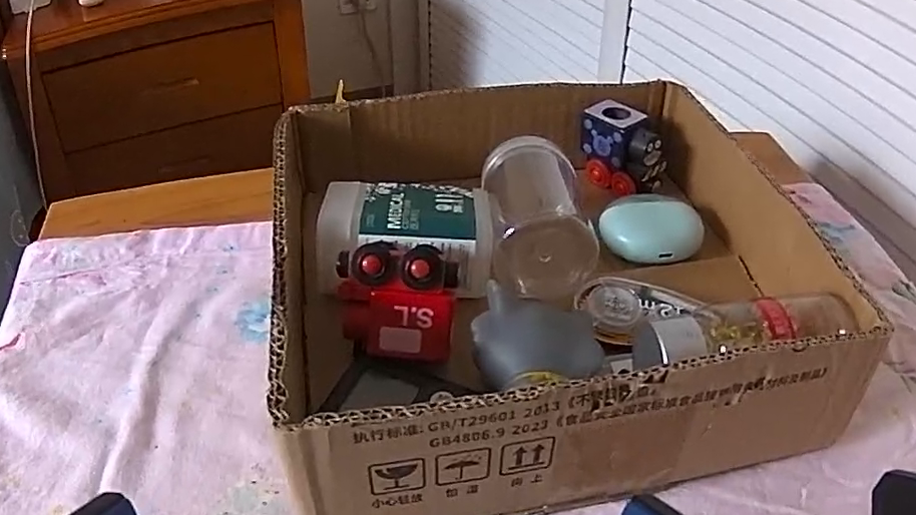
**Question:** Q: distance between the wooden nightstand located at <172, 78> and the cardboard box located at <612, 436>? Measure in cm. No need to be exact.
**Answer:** about 104 cm

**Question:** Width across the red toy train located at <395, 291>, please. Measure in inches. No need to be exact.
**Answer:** about 2 in

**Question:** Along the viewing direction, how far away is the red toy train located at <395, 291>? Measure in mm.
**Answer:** about 324 mm

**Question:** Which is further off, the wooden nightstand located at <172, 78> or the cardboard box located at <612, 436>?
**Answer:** the wooden nightstand

